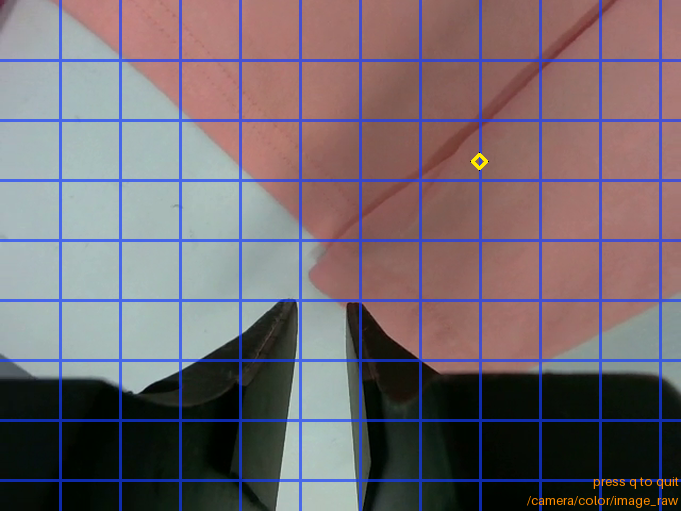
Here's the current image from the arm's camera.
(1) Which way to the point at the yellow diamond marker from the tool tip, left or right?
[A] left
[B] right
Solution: B
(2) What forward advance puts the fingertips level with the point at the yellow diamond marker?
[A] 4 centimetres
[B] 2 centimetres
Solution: A
